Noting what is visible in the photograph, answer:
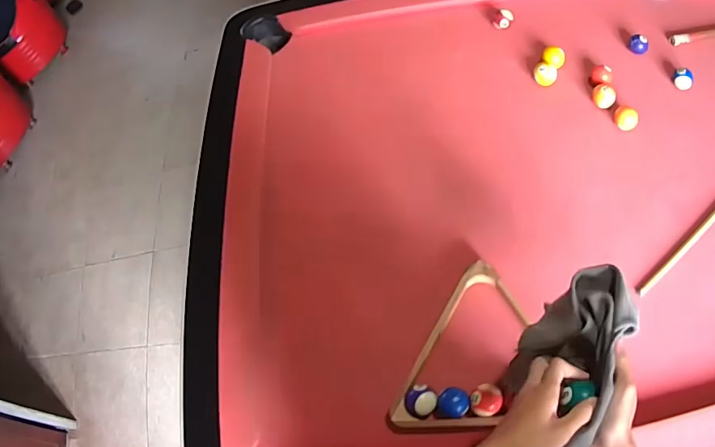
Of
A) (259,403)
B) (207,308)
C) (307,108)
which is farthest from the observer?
(307,108)

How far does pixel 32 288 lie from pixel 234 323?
167.6cm

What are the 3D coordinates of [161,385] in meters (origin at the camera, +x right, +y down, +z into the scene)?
(-0.697, 0.557, 1.583)

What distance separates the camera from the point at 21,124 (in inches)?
94.97

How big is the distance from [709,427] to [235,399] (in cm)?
71.7

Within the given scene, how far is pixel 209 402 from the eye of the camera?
728 mm

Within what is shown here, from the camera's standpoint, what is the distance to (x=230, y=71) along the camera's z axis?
1.055 meters

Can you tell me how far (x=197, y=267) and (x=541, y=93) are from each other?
0.714 meters

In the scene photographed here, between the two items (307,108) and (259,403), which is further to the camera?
(307,108)

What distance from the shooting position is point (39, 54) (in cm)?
258.7

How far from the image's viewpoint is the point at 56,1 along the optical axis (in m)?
2.790

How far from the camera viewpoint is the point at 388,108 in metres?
0.937

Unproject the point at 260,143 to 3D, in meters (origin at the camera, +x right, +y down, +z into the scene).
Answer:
(-0.188, -0.153, 0.945)

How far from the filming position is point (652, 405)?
60.8cm

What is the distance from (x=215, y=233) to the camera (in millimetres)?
860

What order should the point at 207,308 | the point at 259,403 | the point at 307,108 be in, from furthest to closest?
the point at 307,108 → the point at 207,308 → the point at 259,403

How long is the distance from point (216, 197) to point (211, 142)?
0.143 meters

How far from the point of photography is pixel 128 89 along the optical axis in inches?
93.25

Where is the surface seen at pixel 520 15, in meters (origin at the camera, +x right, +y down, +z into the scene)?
(0.350, -0.466, 0.990)

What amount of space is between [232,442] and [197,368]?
13.2cm

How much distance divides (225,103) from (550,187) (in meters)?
0.671

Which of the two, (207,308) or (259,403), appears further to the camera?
(207,308)
